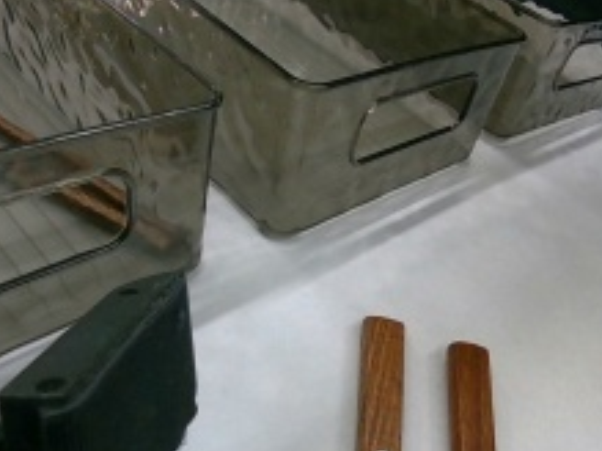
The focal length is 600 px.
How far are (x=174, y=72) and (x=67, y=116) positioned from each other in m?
0.104

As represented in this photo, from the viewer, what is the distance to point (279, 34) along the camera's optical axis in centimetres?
41.5

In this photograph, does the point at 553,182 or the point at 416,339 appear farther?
the point at 553,182

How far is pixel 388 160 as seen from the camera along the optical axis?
0.278 meters

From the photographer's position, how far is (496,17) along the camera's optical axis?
12.11 inches

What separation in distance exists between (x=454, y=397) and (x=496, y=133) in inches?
8.16

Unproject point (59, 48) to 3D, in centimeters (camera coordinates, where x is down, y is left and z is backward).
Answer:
(-7.6, 10.3, -27.5)

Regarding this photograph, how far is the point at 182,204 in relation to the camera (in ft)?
0.698

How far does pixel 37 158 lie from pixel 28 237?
0.281ft

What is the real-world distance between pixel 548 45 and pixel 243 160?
18.7 cm

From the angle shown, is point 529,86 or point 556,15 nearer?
point 529,86

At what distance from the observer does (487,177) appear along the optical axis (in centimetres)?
33.5

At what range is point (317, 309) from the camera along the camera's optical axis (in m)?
0.238

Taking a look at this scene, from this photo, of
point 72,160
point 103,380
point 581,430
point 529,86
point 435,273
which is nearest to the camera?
point 103,380

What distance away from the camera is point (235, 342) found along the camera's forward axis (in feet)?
0.719

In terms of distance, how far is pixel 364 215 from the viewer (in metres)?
0.287

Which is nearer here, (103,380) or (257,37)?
(103,380)

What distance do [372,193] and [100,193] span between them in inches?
4.77

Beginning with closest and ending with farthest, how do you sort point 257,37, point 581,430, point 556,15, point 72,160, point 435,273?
point 72,160 < point 581,430 < point 435,273 < point 257,37 < point 556,15

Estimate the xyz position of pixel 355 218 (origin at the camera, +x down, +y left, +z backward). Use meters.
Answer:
(-0.003, -0.027, -0.284)

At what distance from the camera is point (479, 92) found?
0.971 ft

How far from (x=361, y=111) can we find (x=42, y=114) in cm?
15.5

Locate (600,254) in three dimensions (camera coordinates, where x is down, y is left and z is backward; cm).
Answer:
(1.5, -15.9, -29.9)
